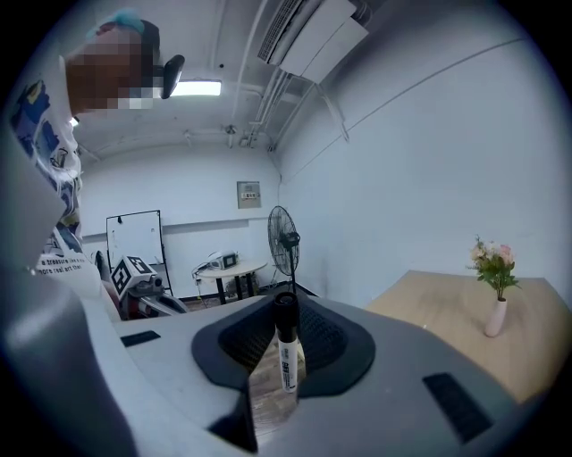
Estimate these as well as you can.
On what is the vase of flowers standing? The vase of flowers is standing on the wooden table at the right.
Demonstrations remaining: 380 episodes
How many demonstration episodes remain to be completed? There are 380 episodes remaining.
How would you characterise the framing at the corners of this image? The corners are darkened, as is typical of a wide-angle fisheye lens.
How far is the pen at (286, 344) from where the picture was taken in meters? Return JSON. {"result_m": 0.10}
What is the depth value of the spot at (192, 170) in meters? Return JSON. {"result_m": 2.08}
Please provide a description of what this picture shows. The picture shows a wide-angle view from a gripper in a white-walled room, with a marker held at its centre, a person with a blurred face at the left, and furniture in the surrounding space.
